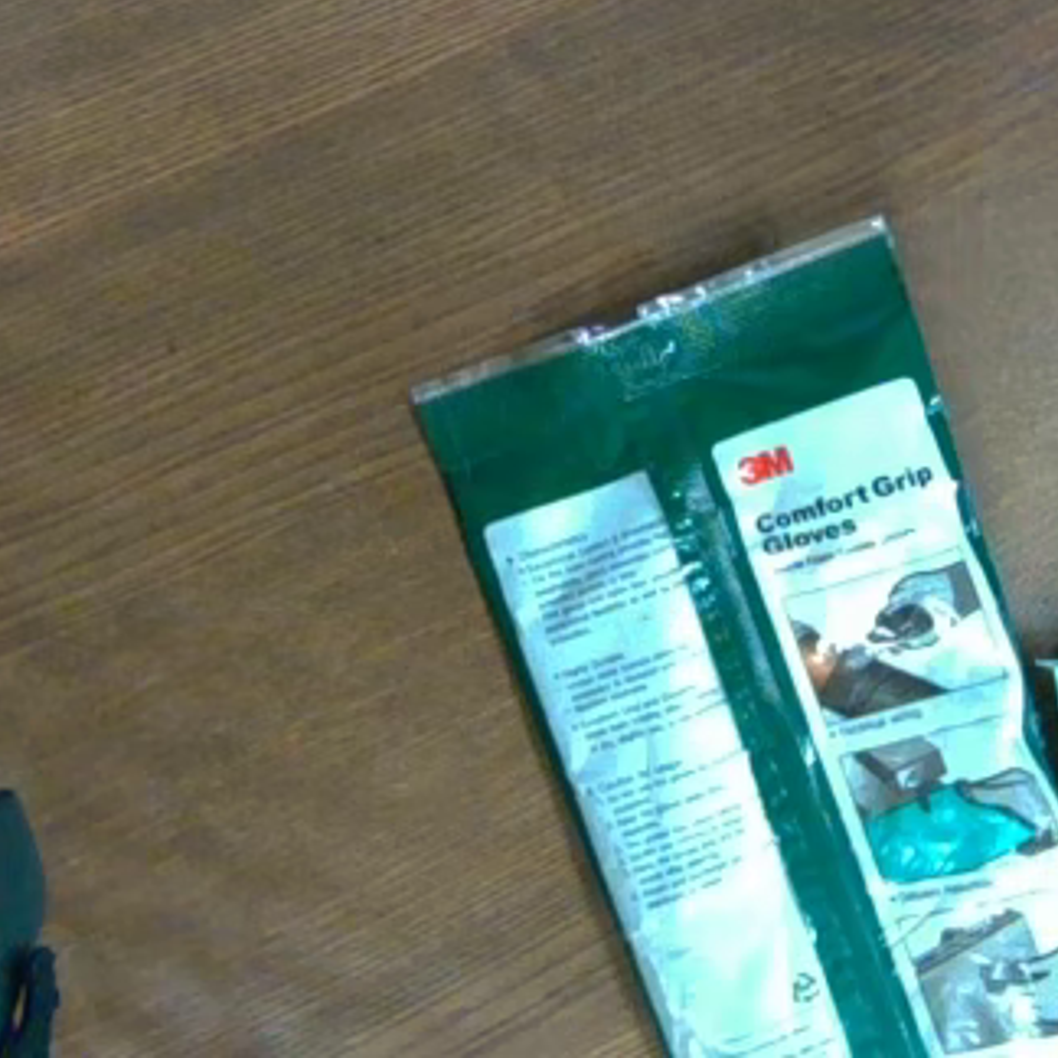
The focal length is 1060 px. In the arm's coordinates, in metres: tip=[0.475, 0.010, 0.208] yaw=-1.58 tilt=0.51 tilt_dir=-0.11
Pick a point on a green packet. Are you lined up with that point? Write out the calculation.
Green packet: at (700, 455)
Spot straight below the gripper: (521, 627)
Error right in the picture ≈ 0.050 m
Error up in the picture ≈ 0.049 m
Picture right, in the arm's axes = (cos(yaw), sin(yaw)) = (cos(-1.58), sin(-1.58)) = (-0.009, -1.000)
Picture up, in the arm's axes = (-sin(yaw), cos(yaw)) = (1.000, -0.009)
Move = error right × picture right + error up × picture up = 0.050 × (-0.009, -1.000) + 0.049 × (1.000, -0.009) = (0.049, -0.050) m
Target = tip + move = (0.475, 0.010) + (0.049, -0.050) = (0.524, -0.040) m
Distance to move = √(0.049² + (-0.050)²) = 0.070 m
Lined up (within 0.02 m)? 0.070 ≥ 0.02, so no
